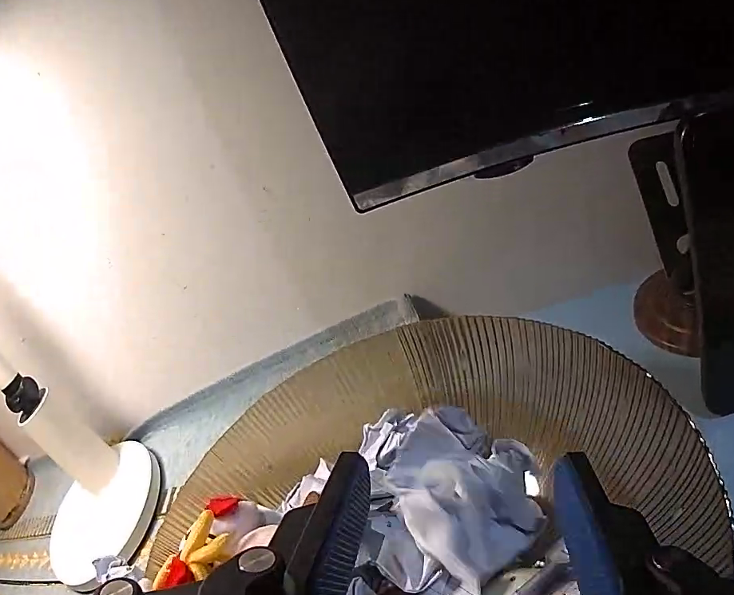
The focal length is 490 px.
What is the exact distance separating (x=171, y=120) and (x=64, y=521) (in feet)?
1.24

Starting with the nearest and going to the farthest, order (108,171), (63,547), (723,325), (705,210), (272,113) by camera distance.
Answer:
(705,210), (723,325), (272,113), (108,171), (63,547)

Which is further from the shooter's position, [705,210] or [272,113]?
[272,113]

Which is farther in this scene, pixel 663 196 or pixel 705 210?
pixel 663 196

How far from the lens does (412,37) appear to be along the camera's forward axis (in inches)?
6.11

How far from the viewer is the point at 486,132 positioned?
0.17 metres

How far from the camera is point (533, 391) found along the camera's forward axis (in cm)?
23.1

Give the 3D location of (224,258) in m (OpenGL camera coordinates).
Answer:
(-0.102, 0.029, -0.341)

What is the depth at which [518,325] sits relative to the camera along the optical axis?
0.23 meters

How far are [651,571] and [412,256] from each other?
10.92 inches

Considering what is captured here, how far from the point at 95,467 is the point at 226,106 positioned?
0.33m

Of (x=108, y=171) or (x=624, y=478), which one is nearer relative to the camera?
(x=624, y=478)

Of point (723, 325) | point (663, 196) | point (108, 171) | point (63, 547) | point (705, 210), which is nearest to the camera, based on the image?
point (705, 210)

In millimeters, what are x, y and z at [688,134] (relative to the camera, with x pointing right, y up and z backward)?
(120, 67, -153)

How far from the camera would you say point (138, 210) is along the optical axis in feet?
1.06

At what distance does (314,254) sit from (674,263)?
0.23 meters

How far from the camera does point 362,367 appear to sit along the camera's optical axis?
0.28 metres

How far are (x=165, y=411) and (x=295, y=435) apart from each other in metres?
0.22

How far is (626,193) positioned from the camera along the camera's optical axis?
0.938 ft

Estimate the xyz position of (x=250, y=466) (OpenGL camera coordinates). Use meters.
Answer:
(-0.071, -0.096, -0.270)

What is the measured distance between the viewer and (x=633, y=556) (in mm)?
68

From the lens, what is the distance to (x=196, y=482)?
25.5 cm

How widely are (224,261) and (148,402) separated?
0.18m
